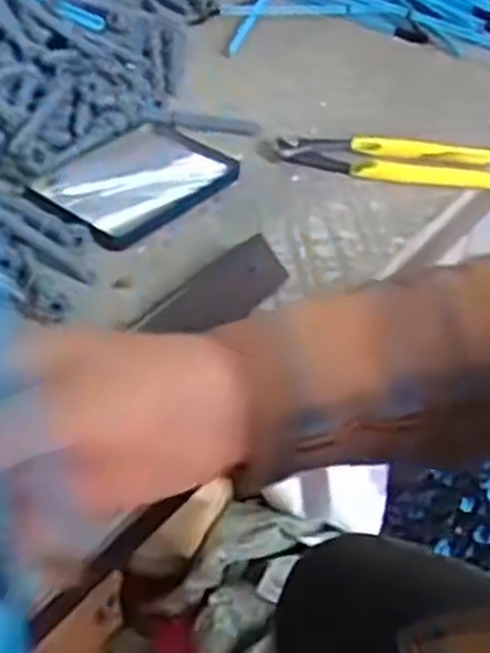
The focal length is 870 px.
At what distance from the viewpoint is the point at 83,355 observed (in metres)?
0.301

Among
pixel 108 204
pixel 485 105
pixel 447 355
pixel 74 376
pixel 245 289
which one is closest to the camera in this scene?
pixel 74 376

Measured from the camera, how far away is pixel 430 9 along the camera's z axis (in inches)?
32.33

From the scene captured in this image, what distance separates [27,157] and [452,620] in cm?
43.3

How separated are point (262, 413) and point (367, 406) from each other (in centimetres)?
4.4

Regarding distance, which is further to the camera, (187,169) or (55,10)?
(55,10)

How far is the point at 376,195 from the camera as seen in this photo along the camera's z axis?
0.627 meters

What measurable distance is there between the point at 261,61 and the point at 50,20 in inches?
7.01

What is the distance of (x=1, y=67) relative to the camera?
0.648 meters

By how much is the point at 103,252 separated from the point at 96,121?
5.78 inches

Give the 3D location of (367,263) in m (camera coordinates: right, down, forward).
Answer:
(0.081, -0.041, 0.578)

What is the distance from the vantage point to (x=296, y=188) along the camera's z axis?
0.632 metres

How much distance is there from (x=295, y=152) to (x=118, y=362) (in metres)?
0.392

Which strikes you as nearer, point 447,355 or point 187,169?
point 447,355

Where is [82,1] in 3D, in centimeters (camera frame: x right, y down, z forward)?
(-13.9, -27.8, 75.7)

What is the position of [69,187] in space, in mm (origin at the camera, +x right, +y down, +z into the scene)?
(-123, -98, 616)

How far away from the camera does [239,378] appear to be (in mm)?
316

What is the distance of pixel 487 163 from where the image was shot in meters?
0.660

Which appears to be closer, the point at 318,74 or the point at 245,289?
the point at 245,289

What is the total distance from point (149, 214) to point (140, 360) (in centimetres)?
31.0

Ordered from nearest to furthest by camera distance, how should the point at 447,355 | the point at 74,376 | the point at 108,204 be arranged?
the point at 74,376 → the point at 447,355 → the point at 108,204

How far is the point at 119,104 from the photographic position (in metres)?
0.681

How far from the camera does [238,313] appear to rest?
0.533 m
